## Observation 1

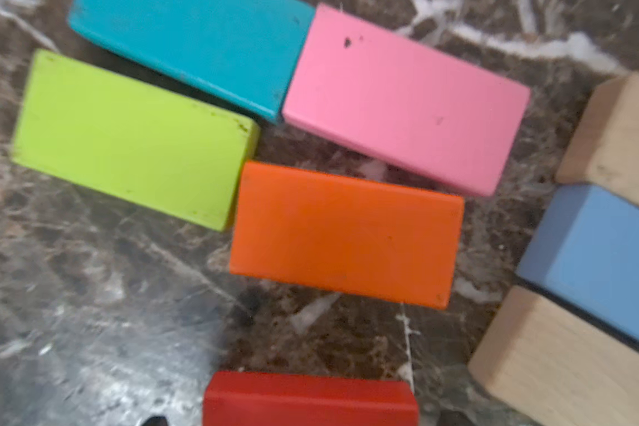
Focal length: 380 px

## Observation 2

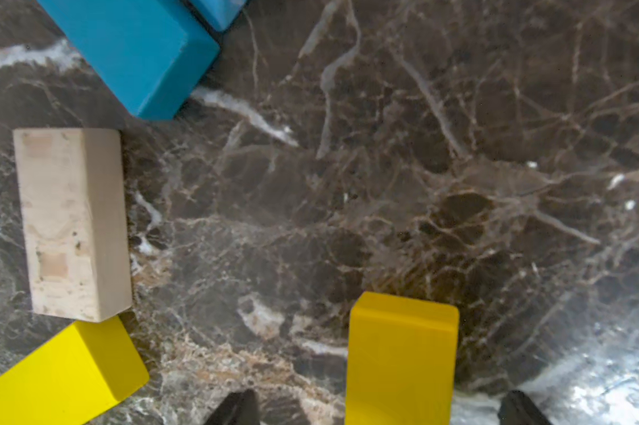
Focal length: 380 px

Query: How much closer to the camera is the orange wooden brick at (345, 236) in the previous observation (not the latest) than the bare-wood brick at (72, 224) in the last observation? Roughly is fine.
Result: 2 centimeters
